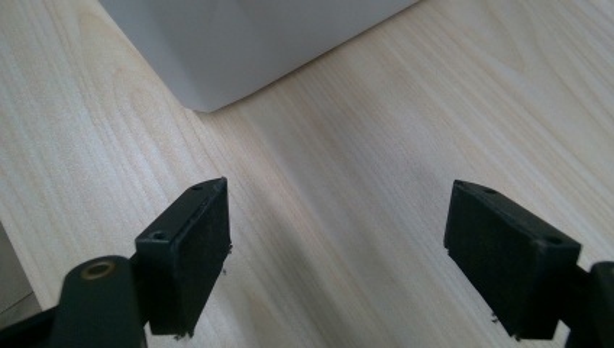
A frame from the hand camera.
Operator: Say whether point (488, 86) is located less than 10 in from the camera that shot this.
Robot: Yep.
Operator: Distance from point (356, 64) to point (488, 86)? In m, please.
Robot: roughly 0.067 m
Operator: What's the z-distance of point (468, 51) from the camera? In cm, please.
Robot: 16.1 cm from the camera.
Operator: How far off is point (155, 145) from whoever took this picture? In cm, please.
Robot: Point (155, 145) sits about 14.2 cm away.
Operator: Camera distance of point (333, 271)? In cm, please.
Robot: Looks like 13.1 cm.
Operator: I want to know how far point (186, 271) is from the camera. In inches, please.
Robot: The camera is 2.7 in from point (186, 271).
